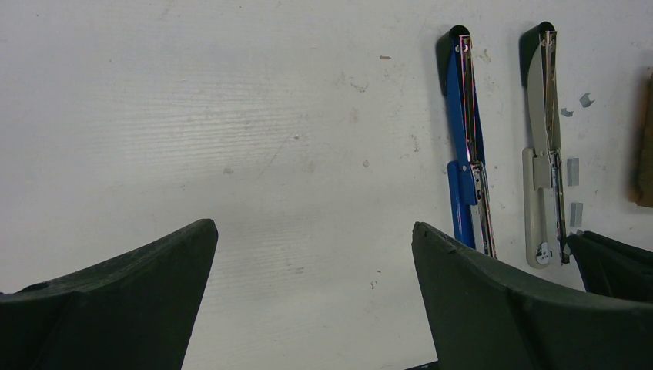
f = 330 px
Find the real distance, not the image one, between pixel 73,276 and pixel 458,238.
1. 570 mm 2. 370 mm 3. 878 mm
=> 2.
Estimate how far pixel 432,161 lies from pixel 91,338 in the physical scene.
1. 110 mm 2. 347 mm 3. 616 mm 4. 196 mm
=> 2.
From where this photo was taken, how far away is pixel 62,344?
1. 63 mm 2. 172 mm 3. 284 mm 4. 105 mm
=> 1.
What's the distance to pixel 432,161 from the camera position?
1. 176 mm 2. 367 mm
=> 2.
